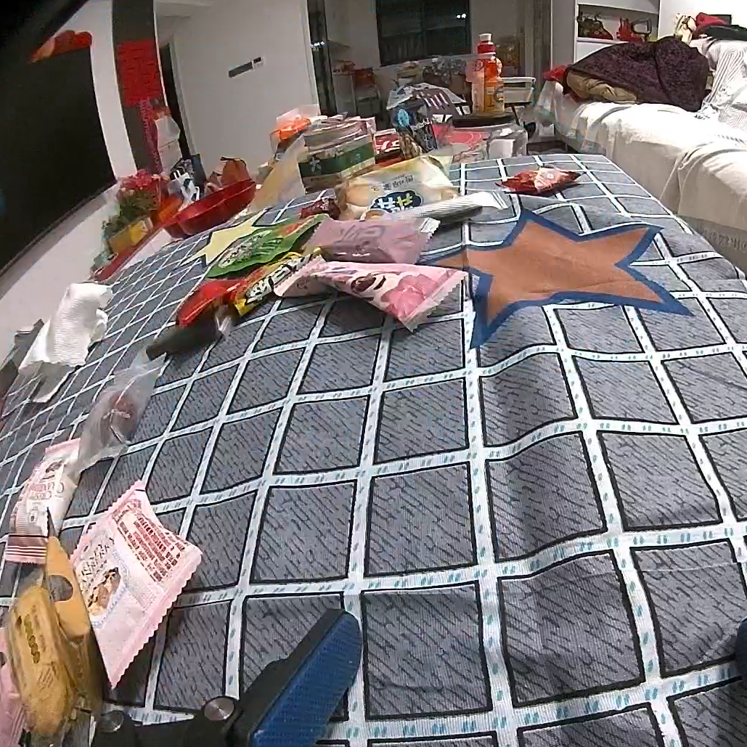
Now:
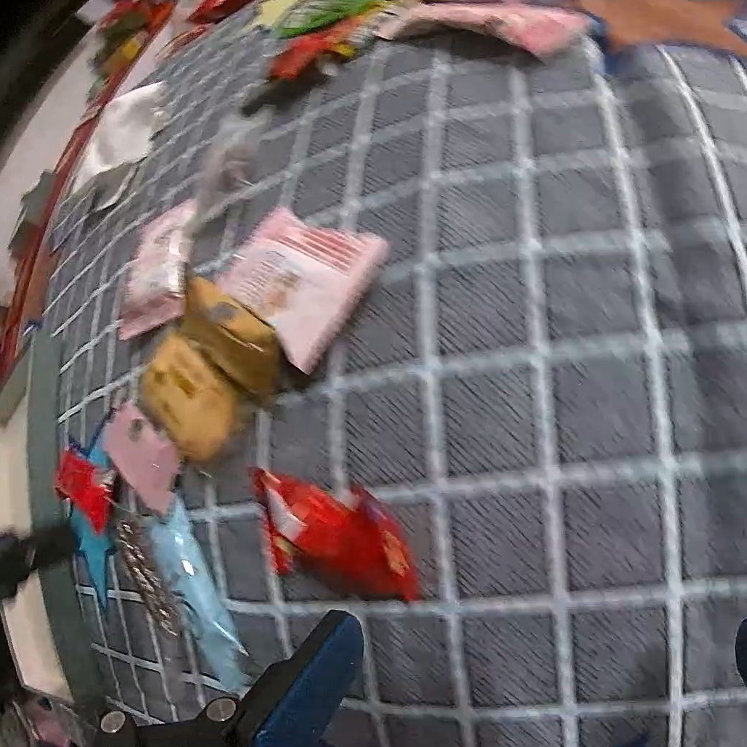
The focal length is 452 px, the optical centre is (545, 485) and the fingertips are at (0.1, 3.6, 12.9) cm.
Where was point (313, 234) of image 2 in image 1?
[145, 527]
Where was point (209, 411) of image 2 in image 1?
[46, 687]
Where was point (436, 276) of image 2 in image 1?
[249, 614]
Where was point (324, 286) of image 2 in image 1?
[138, 595]
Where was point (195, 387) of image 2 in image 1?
[40, 654]
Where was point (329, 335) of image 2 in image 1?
[136, 655]
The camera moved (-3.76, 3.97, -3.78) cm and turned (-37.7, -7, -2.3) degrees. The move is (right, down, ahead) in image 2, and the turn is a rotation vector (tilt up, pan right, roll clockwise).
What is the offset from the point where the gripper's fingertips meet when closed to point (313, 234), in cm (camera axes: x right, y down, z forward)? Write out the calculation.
Same point in image 1: (145, 527)
Lens distortion: too large to triangulate
Depth by eye ≈ 17.5 cm
Right of the camera ≈ -11.4 cm
Down from the camera ≈ -12.4 cm
Offset = (right, down, depth) - fingertips = (-11.4, -12.4, 17.5) - (0.1, 3.6, 12.9) = (-11.5, -16.0, 4.6) cm
Would the fingertips close on that exact spot? no
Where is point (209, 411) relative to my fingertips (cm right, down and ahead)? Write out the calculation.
Same point in image 1: (46, 687)
Lens distortion: too large to triangulate
Depth by eye ≈ 17.0 cm
Right of the camera ≈ -16.1 cm
Down from the camera ≈ -3.6 cm
Offset = (right, down, depth) - fingertips = (-16.1, -3.6, 17.0) - (0.1, 3.6, 12.9) = (-16.2, -7.2, 4.1) cm
Would the fingertips close on that exact spot? no
